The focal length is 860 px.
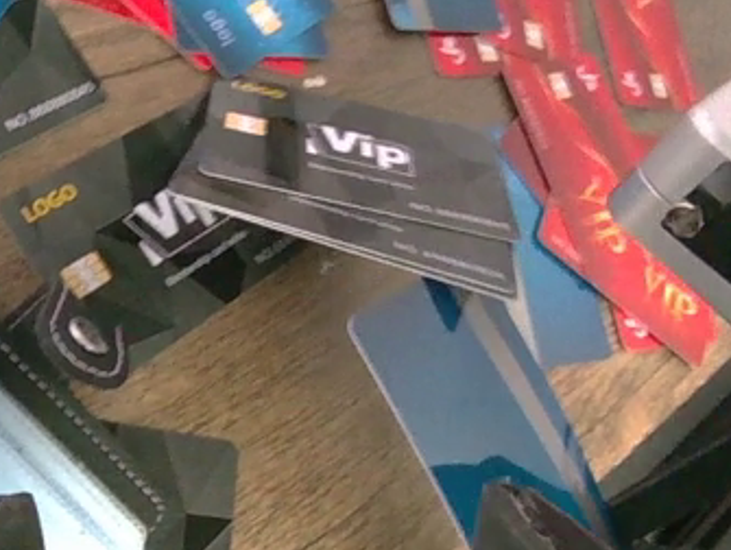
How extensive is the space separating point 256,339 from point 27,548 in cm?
14.3

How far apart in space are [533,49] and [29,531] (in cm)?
28.6

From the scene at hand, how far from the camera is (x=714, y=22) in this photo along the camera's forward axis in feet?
1.362

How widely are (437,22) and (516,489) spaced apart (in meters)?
0.238

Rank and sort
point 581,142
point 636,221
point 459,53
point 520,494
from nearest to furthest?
1. point 520,494
2. point 636,221
3. point 459,53
4. point 581,142

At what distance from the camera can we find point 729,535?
0.321m

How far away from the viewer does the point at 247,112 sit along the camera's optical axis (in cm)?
23.1

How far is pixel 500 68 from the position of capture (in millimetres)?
319

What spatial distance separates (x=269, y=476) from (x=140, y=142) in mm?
96

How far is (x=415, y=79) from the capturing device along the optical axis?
29.3 cm

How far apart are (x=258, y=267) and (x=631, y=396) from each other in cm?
15.0

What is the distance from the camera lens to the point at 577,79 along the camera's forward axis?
34.2cm

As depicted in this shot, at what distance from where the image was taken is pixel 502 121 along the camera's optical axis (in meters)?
0.313

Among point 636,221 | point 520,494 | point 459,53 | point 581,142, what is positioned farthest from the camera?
point 581,142

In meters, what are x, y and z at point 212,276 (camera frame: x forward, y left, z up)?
(0.229, 0.042, 0.000)

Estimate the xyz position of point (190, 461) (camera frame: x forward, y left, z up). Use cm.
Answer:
(21.2, 4.4, -4.6)

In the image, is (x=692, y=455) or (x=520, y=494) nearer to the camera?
(x=520, y=494)

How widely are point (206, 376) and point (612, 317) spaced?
16.2 centimetres

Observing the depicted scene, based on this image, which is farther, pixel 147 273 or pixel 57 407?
pixel 147 273

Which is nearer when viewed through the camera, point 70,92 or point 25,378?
point 25,378

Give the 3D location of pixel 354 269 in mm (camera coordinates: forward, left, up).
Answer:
(256, 4, 2)

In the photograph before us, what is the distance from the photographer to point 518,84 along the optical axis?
0.322 meters

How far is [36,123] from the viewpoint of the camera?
0.210 metres
